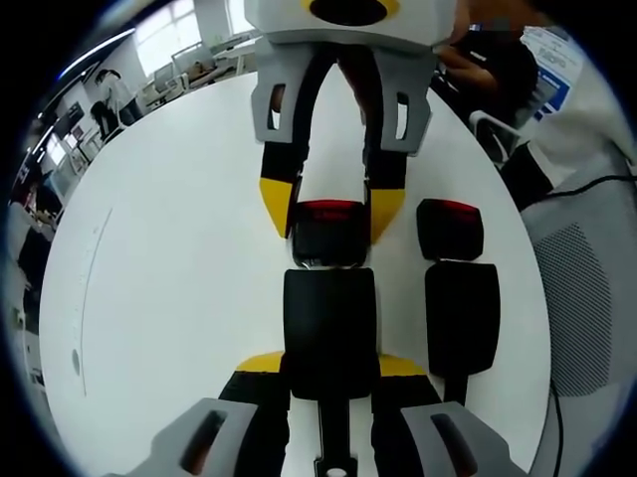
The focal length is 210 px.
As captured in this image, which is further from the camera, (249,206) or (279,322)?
(249,206)

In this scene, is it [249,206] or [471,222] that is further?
[249,206]

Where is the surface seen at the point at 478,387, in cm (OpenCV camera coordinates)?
(11.4, 10.1, 10.4)

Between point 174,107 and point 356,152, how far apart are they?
48.5cm

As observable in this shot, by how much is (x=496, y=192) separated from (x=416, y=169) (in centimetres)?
10.8

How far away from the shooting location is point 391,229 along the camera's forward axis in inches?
6.22

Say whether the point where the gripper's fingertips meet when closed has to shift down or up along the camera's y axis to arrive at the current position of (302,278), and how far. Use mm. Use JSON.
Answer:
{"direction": "up", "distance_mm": 45}

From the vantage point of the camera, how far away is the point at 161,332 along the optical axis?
0.124 metres

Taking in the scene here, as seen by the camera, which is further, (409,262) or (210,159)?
(210,159)

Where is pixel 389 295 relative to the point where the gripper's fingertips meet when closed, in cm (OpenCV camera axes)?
(3.9, -3.0, 2.1)

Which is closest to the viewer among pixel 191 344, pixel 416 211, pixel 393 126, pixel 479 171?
pixel 393 126

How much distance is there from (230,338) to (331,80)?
0.419 metres

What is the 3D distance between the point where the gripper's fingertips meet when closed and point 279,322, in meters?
0.041

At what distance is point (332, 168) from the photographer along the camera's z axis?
18.6 cm

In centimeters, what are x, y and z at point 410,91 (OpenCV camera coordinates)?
(4.3, -8.4, 8.0)

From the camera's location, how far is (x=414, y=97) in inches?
3.21

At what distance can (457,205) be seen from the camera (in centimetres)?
13.2

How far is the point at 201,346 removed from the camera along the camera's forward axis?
0.122 meters

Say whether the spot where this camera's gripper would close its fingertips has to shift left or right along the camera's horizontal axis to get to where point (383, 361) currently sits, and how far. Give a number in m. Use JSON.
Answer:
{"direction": "right", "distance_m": 0.024}

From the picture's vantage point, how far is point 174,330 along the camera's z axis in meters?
0.125

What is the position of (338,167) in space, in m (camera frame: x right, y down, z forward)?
(0.011, -0.081, 0.186)

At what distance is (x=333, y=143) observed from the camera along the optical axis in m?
0.203

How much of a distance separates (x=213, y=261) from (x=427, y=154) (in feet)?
0.783

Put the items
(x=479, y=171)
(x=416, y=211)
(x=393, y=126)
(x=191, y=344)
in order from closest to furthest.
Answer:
(x=393, y=126)
(x=191, y=344)
(x=416, y=211)
(x=479, y=171)

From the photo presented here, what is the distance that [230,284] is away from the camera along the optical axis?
141 mm

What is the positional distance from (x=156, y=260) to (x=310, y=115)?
17.9cm

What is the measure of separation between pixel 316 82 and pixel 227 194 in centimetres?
12.9
